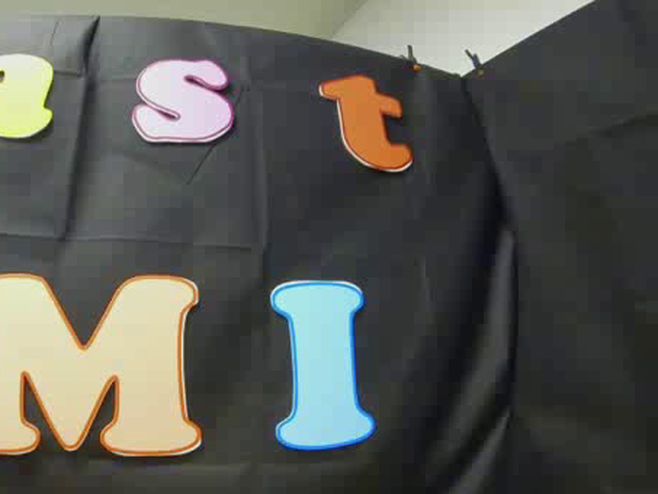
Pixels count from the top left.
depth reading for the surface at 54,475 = 51.3 cm
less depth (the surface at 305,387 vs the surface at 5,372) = the surface at 5,372
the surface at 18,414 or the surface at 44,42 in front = the surface at 18,414
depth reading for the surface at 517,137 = 109.3 cm
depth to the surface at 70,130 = 75.1 cm
